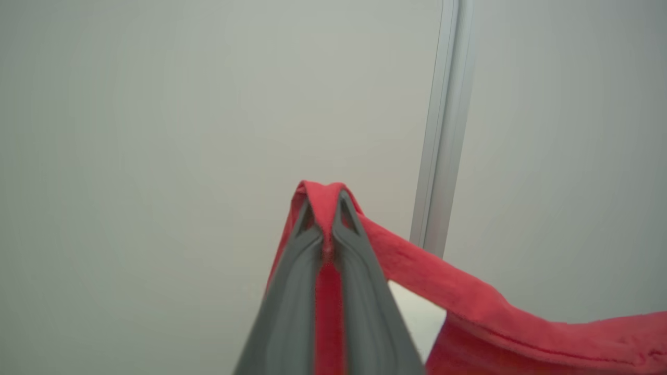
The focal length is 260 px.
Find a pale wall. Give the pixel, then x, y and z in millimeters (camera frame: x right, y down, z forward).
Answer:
(157,103), at (-228, -103, 326)

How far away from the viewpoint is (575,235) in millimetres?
463

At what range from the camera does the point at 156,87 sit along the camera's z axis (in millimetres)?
324

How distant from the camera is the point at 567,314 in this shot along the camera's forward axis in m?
0.48

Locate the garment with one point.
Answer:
[484, 317]

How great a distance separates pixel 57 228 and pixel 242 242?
24.1cm

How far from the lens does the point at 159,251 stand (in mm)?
344

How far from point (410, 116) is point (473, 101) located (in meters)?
0.12

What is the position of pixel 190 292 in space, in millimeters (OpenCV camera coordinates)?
(-200, 157, 357)

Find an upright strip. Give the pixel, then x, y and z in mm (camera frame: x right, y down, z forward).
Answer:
(442,130), at (179, -84, 409)

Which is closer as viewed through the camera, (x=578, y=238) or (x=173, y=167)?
(x=173, y=167)

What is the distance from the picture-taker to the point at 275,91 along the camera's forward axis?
0.35 metres

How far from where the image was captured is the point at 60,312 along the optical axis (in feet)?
1.08

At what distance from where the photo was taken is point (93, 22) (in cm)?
30.4

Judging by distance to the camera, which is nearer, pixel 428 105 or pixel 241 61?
pixel 241 61

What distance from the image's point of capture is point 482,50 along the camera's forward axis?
16.04 inches

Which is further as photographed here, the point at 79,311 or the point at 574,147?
the point at 574,147

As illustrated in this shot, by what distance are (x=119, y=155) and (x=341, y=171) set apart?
0.29 m

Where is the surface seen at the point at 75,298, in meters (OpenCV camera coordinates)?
(-0.352, 0.159, 0.331)

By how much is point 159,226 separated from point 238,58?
0.826 ft
